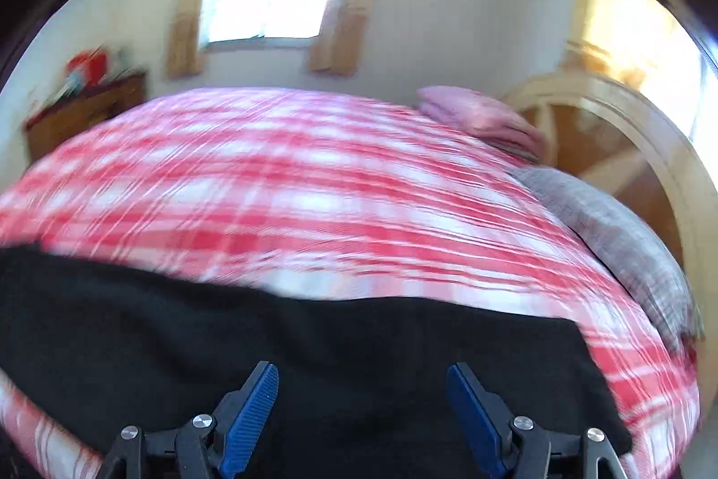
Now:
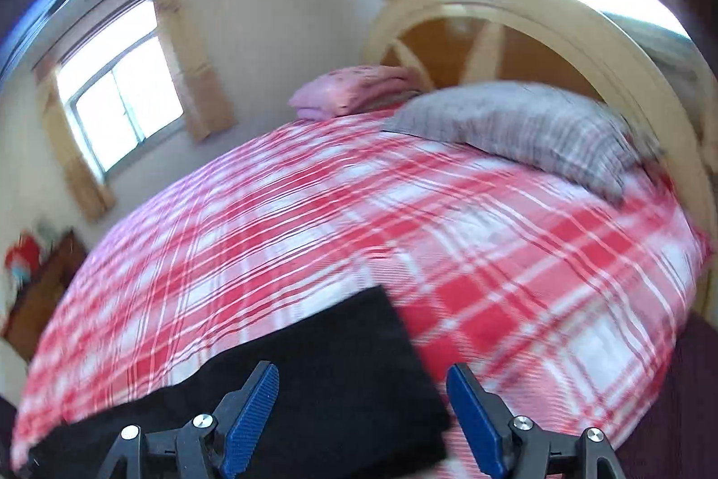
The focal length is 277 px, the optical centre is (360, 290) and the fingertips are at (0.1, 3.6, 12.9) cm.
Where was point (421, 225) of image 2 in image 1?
[567, 286]
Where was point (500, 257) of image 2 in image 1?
[622, 348]
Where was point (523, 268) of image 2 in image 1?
[635, 364]
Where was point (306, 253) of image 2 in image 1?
[461, 243]
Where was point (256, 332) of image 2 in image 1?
[424, 291]
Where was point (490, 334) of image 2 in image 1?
[628, 400]
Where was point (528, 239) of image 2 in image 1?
[634, 346]
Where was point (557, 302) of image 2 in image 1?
[654, 397]
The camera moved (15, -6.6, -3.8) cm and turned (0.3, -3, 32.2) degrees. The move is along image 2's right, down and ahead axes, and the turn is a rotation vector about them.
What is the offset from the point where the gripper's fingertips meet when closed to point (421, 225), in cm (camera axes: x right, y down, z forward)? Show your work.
Same point in image 1: (567, 286)
Lens distortion: too large to triangulate
Depth by eye ≈ 28.4 cm
Right of the camera ≈ 6.5 cm
Down from the camera ≈ -7.0 cm
Offset = (right, down, depth) - fingertips = (6.5, -7.0, 28.4) - (0.1, 3.6, 12.9) = (6.4, -10.6, 15.5) cm
Between the fingers? no
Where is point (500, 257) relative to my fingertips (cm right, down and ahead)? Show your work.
Same point in image 1: (622, 348)
Lens distortion: too large to triangulate
Depth by eye ≈ 20.5 cm
Right of the camera ≈ 11.5 cm
Down from the camera ≈ -2.7 cm
Offset = (right, down, depth) - fingertips = (11.5, -2.7, 20.5) - (0.1, 3.6, 12.9) = (11.4, -6.3, 7.6) cm
Between the fingers? no
